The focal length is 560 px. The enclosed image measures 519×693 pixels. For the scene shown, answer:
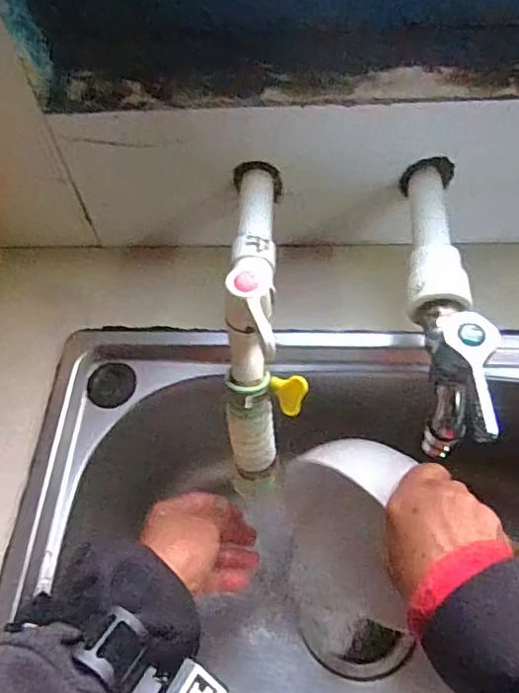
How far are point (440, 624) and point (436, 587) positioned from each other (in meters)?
0.018

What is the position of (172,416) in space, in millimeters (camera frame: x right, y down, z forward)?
(-73, 58, 465)

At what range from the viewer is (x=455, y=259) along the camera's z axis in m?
0.370

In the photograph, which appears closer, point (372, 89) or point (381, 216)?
point (372, 89)

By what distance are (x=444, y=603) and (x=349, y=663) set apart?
0.251 m

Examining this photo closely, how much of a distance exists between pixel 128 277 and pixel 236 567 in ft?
0.852

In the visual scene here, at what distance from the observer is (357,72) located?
0.369 metres

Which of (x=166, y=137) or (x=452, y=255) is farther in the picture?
(x=166, y=137)

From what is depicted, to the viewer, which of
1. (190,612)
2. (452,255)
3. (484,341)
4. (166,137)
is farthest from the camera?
(166,137)

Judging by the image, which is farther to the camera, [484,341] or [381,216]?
[381,216]

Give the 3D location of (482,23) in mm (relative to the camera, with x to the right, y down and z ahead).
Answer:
(139, -201, 346)

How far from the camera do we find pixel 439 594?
296 millimetres

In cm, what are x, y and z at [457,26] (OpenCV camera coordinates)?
(12.4, -20.1, 34.8)

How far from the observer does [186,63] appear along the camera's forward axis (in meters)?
0.372

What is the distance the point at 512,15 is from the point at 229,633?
0.520 m

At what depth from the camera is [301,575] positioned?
487 millimetres

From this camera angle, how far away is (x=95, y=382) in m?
0.437

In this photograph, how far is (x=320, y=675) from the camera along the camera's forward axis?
489 millimetres

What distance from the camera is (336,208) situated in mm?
478

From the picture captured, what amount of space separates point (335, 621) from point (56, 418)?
28.5 centimetres

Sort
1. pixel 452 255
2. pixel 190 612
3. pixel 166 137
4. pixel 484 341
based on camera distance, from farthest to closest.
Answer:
pixel 166 137, pixel 452 255, pixel 190 612, pixel 484 341

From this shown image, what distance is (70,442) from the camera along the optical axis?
0.411 m

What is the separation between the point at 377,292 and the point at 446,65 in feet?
0.564
